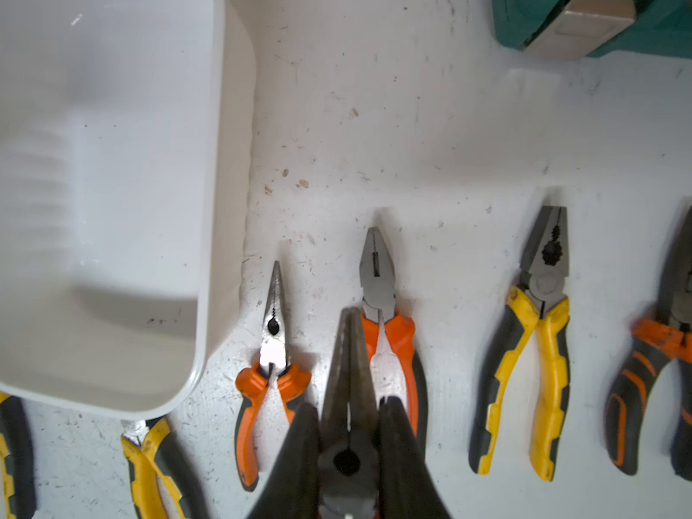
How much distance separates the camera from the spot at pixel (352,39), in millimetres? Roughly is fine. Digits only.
187

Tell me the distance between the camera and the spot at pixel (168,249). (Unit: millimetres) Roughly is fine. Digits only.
214

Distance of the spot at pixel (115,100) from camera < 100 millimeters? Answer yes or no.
No

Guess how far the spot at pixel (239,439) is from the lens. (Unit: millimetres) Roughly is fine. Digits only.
214

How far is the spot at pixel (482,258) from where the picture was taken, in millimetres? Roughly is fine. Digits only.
201

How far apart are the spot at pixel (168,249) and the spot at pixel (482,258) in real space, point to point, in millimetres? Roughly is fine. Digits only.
224

